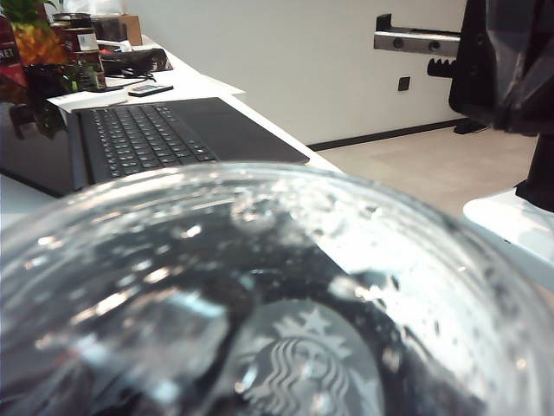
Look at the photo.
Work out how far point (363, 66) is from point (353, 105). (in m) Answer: 0.188m
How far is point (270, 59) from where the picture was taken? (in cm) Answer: 166.6cm
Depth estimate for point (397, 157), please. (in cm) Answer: 207.0cm
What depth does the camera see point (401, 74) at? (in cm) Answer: 203.5cm
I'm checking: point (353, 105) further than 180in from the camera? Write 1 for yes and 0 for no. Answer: 0
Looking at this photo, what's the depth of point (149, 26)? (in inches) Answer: 54.8in
